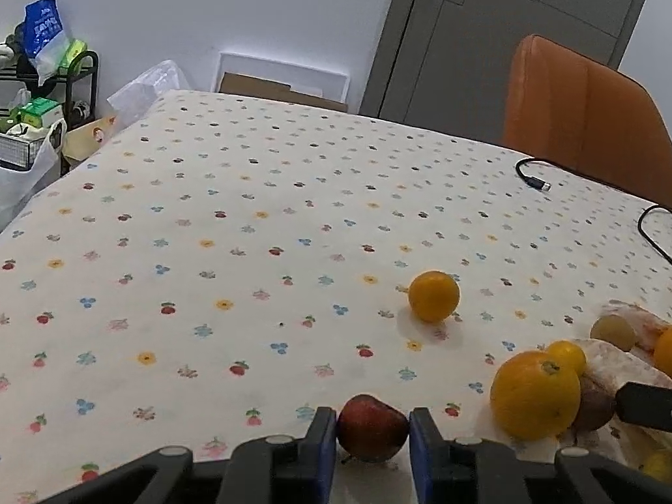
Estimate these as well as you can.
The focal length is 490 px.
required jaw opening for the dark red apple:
2.3 cm
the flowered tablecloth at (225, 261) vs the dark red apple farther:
the flowered tablecloth
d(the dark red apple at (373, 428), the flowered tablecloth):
13.2 cm
